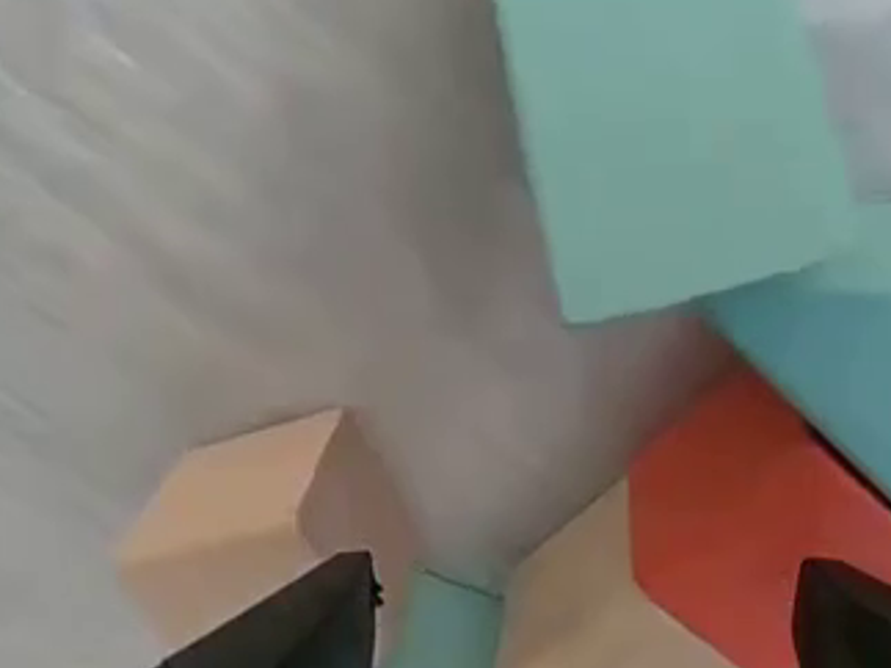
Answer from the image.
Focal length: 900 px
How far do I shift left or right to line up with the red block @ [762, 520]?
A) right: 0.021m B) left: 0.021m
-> A)
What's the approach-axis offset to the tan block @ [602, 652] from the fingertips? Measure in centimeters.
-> 1.2cm
